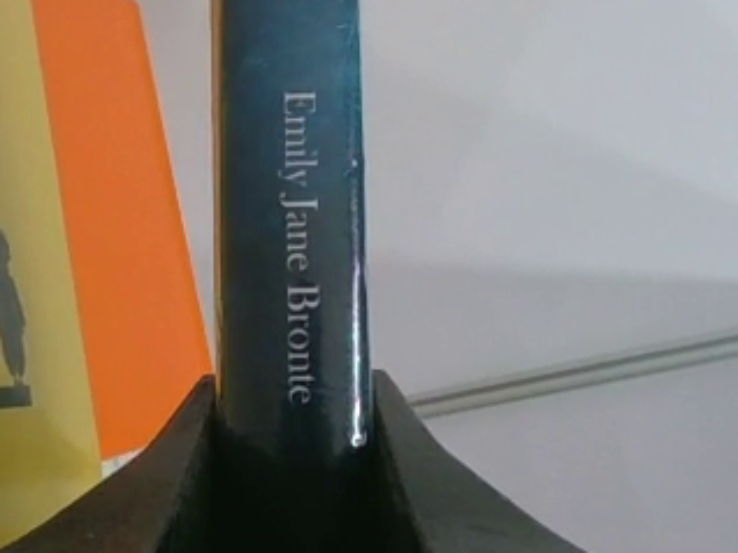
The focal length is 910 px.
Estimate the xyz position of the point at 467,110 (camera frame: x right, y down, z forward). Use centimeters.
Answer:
(7.5, -12.8, 70.6)

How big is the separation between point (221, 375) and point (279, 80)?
0.123 feet

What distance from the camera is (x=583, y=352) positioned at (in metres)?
1.157

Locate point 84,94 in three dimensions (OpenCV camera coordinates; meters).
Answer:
(-0.132, -0.085, 0.412)

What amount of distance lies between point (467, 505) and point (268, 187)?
0.152 ft

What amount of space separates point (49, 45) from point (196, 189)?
0.369 metres

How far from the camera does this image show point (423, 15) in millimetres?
612

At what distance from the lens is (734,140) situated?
0.775m

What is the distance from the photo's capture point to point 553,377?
1189 millimetres

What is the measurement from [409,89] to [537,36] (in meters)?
0.099

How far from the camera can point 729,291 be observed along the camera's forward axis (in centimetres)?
103.9

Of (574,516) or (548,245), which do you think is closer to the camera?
(548,245)

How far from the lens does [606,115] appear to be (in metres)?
0.729

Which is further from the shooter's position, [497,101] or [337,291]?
[497,101]

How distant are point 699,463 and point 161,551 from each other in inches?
43.90

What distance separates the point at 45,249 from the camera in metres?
0.279

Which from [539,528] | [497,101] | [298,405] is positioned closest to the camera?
[539,528]

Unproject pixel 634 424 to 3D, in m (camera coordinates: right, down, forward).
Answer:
(0.323, 0.179, 1.139)

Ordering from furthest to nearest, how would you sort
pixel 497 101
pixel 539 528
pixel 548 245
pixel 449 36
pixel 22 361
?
pixel 548 245
pixel 497 101
pixel 449 36
pixel 22 361
pixel 539 528

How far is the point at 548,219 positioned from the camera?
2.834ft

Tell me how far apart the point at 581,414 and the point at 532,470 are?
0.304ft

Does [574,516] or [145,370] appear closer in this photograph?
[145,370]

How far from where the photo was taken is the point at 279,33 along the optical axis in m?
0.113
